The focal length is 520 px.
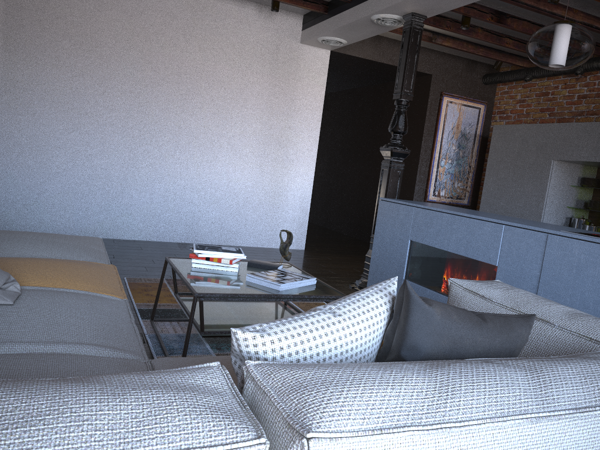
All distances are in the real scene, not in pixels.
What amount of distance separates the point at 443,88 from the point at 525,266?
4.56 metres

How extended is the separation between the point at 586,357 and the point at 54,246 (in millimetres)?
2667

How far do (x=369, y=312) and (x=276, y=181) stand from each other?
16.7 ft

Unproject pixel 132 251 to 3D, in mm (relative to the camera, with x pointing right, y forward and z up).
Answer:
(-1618, 5007, -219)

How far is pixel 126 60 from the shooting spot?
530 cm

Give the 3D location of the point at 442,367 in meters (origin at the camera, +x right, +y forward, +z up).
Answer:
(0.27, 0.98, -0.26)

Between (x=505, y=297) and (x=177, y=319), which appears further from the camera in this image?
(x=177, y=319)

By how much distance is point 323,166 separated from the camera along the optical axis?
375 inches

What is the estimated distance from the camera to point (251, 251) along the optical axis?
5867mm

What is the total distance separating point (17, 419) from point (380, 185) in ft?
13.7

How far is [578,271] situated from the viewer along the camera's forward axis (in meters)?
2.59

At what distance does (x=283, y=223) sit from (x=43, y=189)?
2.63m

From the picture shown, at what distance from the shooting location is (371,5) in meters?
4.59

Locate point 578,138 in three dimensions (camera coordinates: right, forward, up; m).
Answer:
(2.80, 5.23, 0.90)

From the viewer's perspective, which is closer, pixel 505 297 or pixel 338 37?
pixel 505 297

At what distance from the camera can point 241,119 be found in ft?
19.3

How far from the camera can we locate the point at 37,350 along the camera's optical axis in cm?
146

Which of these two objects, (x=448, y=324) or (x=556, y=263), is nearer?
(x=448, y=324)

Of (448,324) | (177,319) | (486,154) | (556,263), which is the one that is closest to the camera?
(448,324)

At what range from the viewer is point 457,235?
3.40m

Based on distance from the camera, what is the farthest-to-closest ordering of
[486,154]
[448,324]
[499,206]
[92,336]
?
[486,154]
[499,206]
[92,336]
[448,324]

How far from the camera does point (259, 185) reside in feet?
20.0

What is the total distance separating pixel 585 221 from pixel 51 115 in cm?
558
